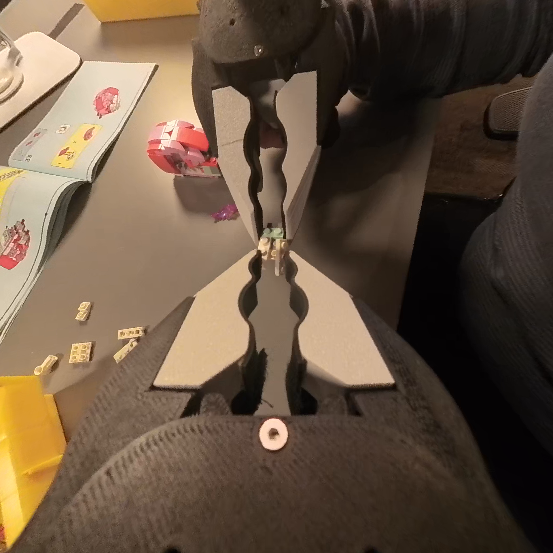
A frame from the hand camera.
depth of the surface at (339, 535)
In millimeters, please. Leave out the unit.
38

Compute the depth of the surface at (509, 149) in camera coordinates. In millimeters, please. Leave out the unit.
956

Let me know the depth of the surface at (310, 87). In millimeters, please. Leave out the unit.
137

